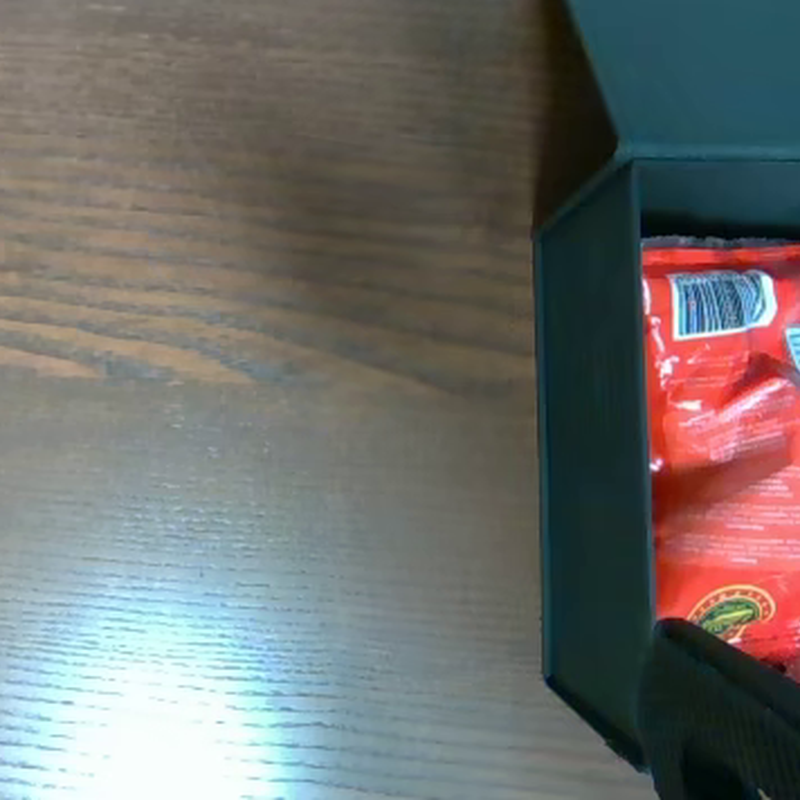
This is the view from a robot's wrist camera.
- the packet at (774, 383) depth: 23 centimetres
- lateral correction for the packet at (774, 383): right
